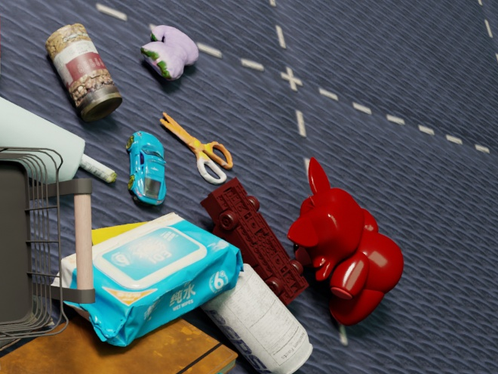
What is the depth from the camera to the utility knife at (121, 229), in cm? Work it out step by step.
Opposite edges: (93, 243), (144, 223)
True span across the view ≈ 6.8 cm
Span in the image = sqrt((144 - 93)^2 + (243 - 223)^2) = 55 px
Focal length ≈ 690 px
Depth = focal length * true span / span in the image = 690 * 6.8 / 55 = 85.3 cm
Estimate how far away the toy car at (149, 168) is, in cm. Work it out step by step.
Opposite edges: (145, 132), (148, 204)
True span across the view ≈ 9.2 cm
Span in the image = sqrt((148 - 145)^2 + (204 - 132)^2) = 72 px
Depth = focal length * true span / span in the image = 690 * 9.2 / 72 = 88.2 cm
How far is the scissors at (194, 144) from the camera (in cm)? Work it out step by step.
Opposite edges: (164, 112), (220, 184)
True span across the view ≈ 12.4 cm
Span in the image = sqrt((220 - 164)^2 + (184 - 112)^2) = 91 px
Depth = focal length * true span / span in the image = 690 * 12.4 / 91 = 94.0 cm
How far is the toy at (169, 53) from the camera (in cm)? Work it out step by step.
Opposite edges: (152, 27), (190, 65)
True span across the view ≈ 7.6 cm
Span in the image = sqrt((190 - 152)^2 + (65 - 27)^2) = 54 px
Depth = focal length * true span / span in the image = 690 * 7.6 / 54 = 97.1 cm
